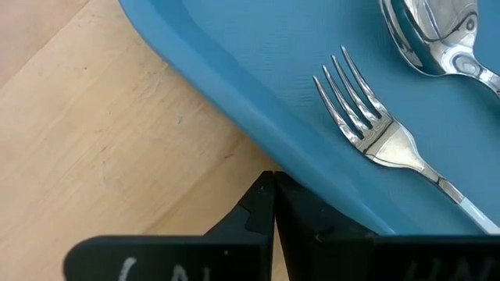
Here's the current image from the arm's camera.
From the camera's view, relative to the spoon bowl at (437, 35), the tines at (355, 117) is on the left.
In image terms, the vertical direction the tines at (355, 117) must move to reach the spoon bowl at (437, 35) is up.
